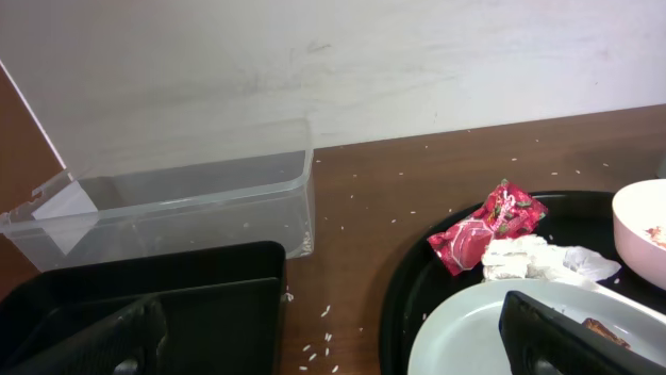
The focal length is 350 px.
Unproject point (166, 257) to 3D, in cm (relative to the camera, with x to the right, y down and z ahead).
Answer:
(-16.2, 6.8, 33.6)

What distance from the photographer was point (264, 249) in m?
0.337

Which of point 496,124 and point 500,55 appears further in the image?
point 496,124

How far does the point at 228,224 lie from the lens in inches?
13.21

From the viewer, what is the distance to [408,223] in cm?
39.9

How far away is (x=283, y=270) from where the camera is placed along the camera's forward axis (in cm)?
30.6

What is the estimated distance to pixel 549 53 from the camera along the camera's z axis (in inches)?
21.37

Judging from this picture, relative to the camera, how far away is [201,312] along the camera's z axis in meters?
0.321

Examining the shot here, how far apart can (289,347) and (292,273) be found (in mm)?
87

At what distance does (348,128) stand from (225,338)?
0.413 metres

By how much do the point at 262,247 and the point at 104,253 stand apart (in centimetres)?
16.2

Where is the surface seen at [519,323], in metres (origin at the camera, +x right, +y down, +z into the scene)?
(0.047, 0.034, 0.086)

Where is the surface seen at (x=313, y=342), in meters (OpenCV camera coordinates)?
(-0.016, 0.127, 0.281)

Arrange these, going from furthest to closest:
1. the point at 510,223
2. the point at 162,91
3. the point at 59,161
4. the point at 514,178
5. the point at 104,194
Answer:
the point at 59,161 > the point at 162,91 > the point at 104,194 > the point at 514,178 > the point at 510,223

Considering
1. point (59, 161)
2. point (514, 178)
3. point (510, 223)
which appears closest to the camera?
point (510, 223)

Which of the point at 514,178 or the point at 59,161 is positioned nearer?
the point at 514,178

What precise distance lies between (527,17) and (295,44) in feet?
1.170

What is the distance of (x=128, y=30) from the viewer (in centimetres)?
53.6

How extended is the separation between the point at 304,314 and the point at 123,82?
0.512 m

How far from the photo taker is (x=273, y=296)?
1.071 feet

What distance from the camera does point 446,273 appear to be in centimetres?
32.0

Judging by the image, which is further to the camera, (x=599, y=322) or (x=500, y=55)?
(x=500, y=55)

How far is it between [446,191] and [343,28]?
0.965ft
